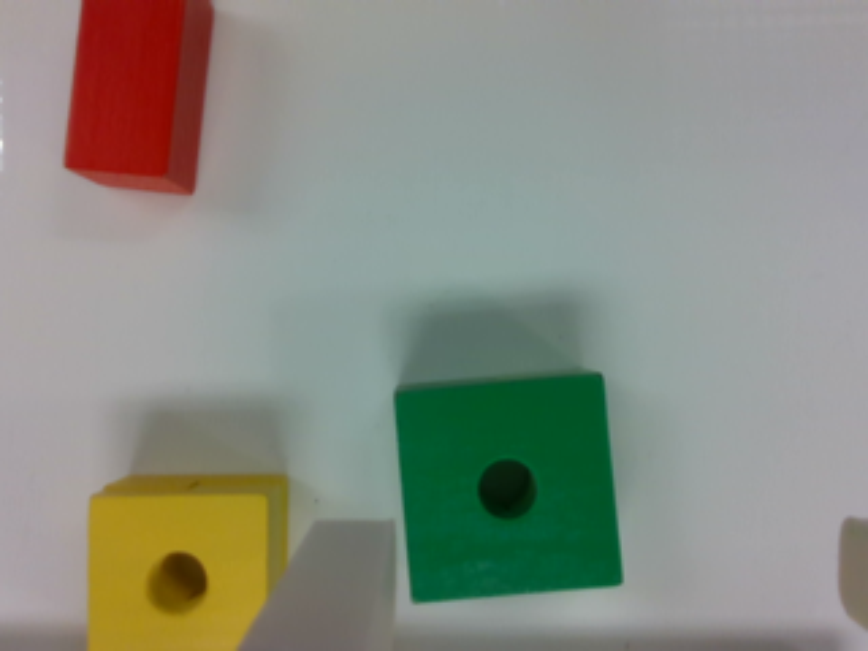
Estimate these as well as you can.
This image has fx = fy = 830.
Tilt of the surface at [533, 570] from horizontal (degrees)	1
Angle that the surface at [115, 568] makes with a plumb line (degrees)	88
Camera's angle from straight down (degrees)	1
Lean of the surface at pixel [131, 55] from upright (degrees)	88
